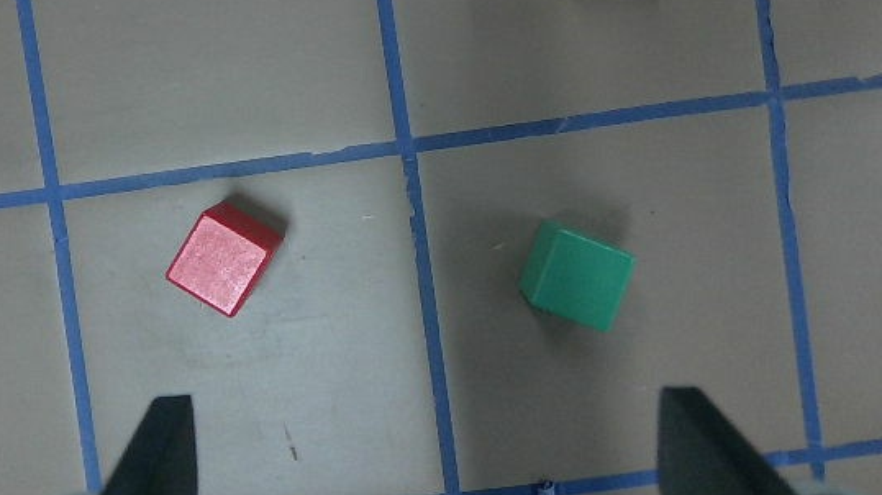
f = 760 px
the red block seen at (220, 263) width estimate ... 49 millimeters.
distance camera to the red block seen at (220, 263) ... 460 millimeters.
